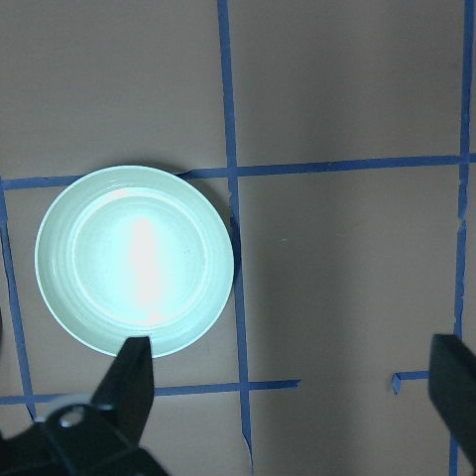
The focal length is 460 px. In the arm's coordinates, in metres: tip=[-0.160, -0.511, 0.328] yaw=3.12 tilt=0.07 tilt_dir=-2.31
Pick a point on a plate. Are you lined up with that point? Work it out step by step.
Plate: pixel (135, 257)
Spot straight below the gripper: (261, 224)
Gap right in the image ≈ -0.130 m
Gap up in the image ≈ -0.031 m
Image right, in the arm's axes = (cos(yaw), sin(yaw)) = (cos(3.12), sin(3.12)) = (-1.000, 0.022)
Image up, in the arm's axes = (-sin(yaw), cos(yaw)) = (-0.022, -1.000)
Move = gap right × image right + gap up × image up = -0.130 × (-1.000, 0.022) + (-0.031) × (-0.022, -1.000) = (0.131, 0.028) m
Target = tip + move = (-0.160, -0.511) + (0.131, 0.028) = (-0.029, -0.483) m
Length of the move = √(0.131² + 0.028²) = 0.134 m
Lined up (within 0.02 m)? 0.134 ≥ 0.02, so no
